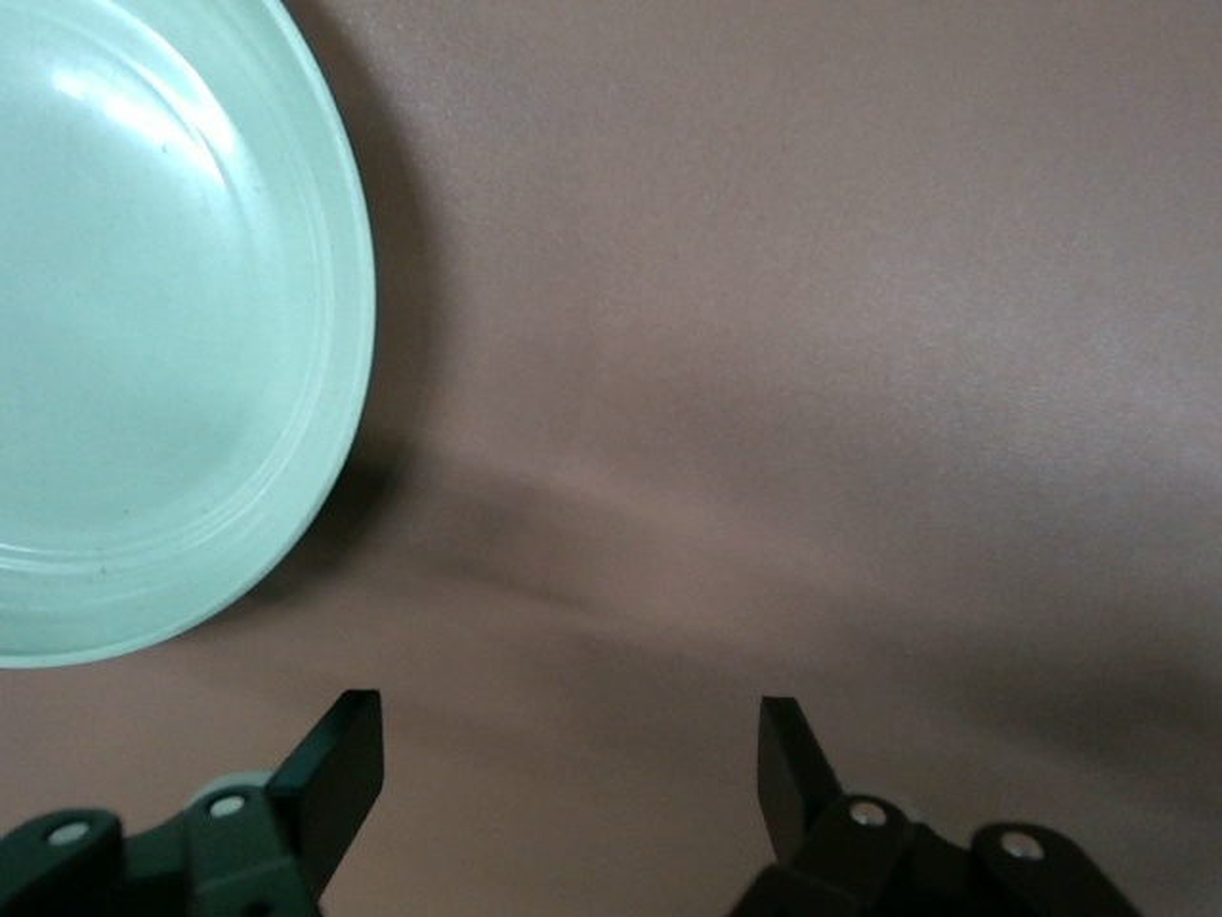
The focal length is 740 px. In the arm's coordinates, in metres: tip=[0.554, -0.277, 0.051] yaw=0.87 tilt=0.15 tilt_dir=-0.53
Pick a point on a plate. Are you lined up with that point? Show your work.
Plate: at (188, 253)
Where the gripper would land: (577, 633)
Error right in the image ≈ -0.095 m
Error up in the image ≈ 0.110 m
Image right, in the arm's axes = (cos(yaw), sin(yaw)) = (cos(0.87), sin(0.87)) = (0.645, 0.764)
Image up, in the arm's axes = (-sin(yaw), cos(yaw)) = (-0.764, 0.645)
Move = error right × image right + error up × image up = -0.095 × (0.645, 0.764) + 0.110 × (-0.764, 0.645) = (-0.145, -0.002) m
New position = tip + move = (0.554, -0.277) + (-0.145, -0.002) = (0.409, -0.279) m
Distance to move = √((-0.145)² + (-0.002)²) = 0.145 m
Lined up (within 0.02 m)? 0.145 ≥ 0.02, so no
